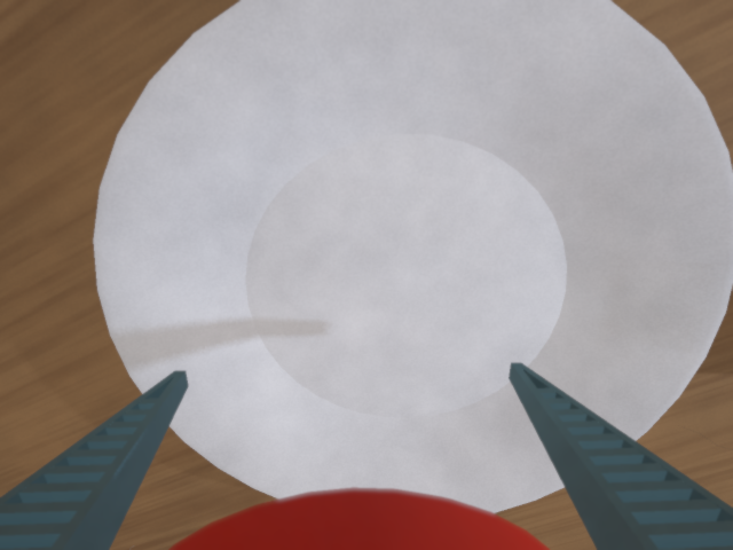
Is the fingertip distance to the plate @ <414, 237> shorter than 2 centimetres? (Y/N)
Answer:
N
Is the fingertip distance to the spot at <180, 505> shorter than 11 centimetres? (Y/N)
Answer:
N
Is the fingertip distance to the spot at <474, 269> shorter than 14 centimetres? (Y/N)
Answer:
Y
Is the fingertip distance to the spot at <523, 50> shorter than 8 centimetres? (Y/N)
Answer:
N
